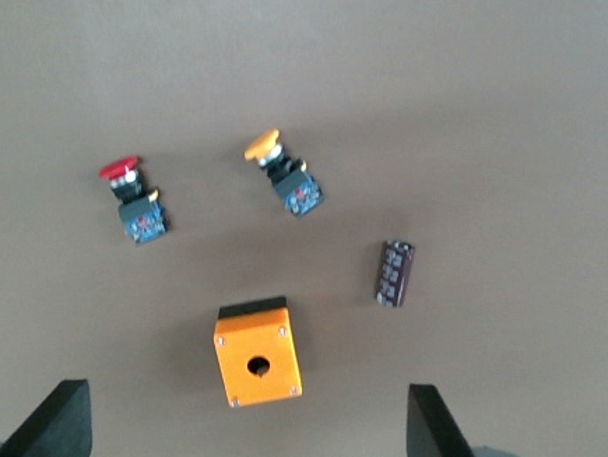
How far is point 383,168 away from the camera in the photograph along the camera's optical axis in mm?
529

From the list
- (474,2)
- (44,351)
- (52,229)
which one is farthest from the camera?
(44,351)

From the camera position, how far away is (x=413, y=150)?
1.723 feet

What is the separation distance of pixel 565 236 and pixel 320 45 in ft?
1.047

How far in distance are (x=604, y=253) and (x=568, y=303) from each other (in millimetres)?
65

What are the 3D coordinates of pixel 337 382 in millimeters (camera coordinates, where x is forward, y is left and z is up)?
(599, -36, -167)

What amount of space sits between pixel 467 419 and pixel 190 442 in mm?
312

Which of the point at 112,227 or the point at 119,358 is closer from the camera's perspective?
the point at 112,227

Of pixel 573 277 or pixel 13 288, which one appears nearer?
pixel 13 288

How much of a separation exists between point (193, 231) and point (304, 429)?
259 mm

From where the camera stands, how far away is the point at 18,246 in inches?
20.75

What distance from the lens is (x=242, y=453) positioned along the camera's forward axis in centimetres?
61.8

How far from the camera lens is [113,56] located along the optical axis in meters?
0.479

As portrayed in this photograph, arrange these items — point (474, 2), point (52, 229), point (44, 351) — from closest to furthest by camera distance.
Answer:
point (474, 2) < point (52, 229) < point (44, 351)

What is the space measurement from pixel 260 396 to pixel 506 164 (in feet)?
1.081

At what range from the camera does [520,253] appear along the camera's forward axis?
0.567m

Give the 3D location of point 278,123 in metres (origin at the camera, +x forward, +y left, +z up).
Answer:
(0.508, 0.024, 0.100)

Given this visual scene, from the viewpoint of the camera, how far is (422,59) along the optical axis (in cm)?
49.9

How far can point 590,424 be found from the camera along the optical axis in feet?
2.098

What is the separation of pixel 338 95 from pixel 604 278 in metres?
0.347

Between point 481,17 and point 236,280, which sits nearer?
point 481,17

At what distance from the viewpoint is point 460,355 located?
1.966 ft

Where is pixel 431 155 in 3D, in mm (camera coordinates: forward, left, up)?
(528, -124, 71)
